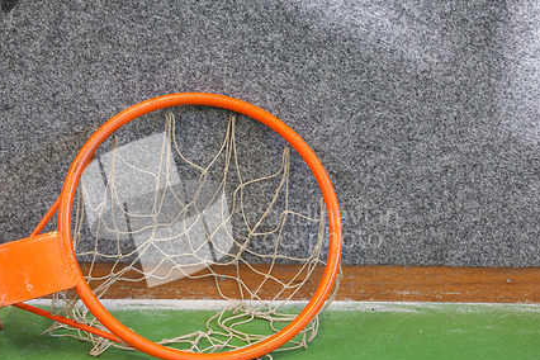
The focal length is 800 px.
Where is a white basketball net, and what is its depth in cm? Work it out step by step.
Position in the image: (198, 237)
Edge pixels: (76, 202), (320, 275)
Apparent size = sqrt((320 - 76)^2 + (275 - 202)^2) = 255 px
Physical size: about 50.8 cm
Distance from the camera = focal length * physical size / apparent size = 800 * 50.8 / 255 = 159.4 cm
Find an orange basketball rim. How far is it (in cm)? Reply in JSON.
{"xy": [65, 273], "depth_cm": 136.6}
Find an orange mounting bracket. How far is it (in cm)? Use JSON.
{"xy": [23, 271], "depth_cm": 136.3}
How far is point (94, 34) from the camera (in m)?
1.53
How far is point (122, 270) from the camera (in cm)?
159.8
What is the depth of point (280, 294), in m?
1.62
